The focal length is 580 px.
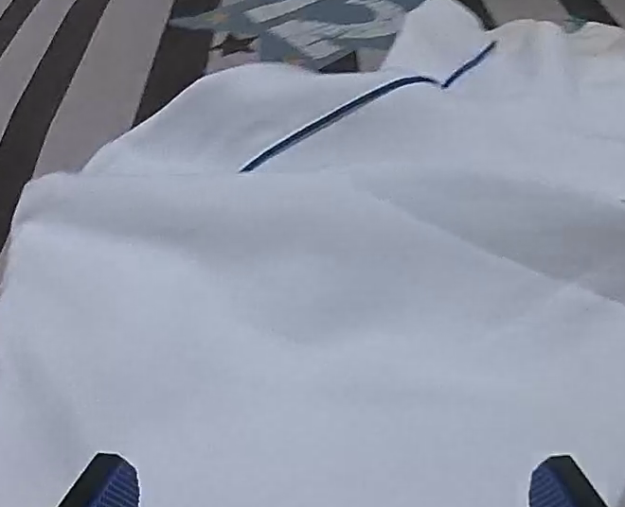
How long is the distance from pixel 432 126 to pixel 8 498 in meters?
0.252

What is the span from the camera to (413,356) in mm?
217

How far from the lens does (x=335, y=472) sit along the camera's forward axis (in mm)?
192

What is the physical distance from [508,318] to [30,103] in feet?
1.150

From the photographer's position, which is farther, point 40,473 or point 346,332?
point 346,332

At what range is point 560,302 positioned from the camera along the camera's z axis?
0.720ft

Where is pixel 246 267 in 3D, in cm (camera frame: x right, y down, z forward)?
(-2.9, 0.6, 25.1)

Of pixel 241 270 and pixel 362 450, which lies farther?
pixel 241 270

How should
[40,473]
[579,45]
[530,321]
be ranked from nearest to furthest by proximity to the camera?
1. [40,473]
2. [530,321]
3. [579,45]

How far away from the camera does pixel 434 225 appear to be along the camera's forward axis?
235mm

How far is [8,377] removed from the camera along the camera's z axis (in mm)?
202

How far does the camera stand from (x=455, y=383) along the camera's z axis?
0.683 feet

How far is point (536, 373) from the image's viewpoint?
0.674 feet

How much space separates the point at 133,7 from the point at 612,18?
1.287ft

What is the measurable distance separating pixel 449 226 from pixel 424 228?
0.40 inches

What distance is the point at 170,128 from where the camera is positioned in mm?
304

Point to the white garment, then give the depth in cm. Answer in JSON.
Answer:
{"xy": [351, 342], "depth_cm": 22.3}

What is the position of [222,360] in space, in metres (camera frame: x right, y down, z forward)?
(-0.036, 0.042, 0.225)
